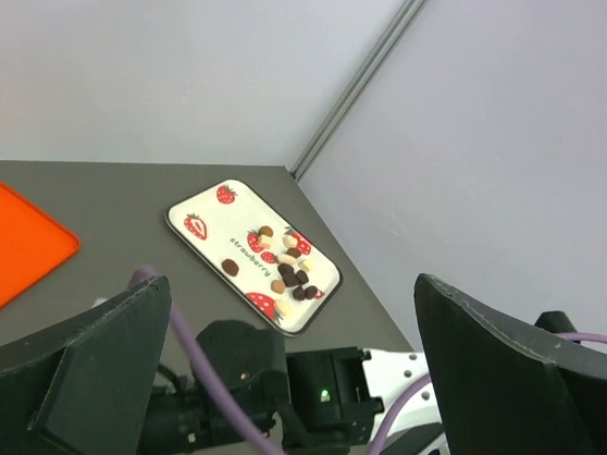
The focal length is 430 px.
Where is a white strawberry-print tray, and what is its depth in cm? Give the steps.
Position in the image: (219, 221)
Edge pixels: (199, 194), (318, 310)
Apparent span = sqrt((318 - 199)**2 + (310 - 194)**2) = 166 px
Physical span ~ 35.0 cm
Distance = focal length * physical span / apparent span = 430 * 35.0 / 166 = 90.7 cm
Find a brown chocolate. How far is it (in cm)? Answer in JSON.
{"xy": [231, 267], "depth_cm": 81.9}
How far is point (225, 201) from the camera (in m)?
0.943
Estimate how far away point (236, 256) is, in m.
0.847
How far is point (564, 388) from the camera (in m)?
0.067
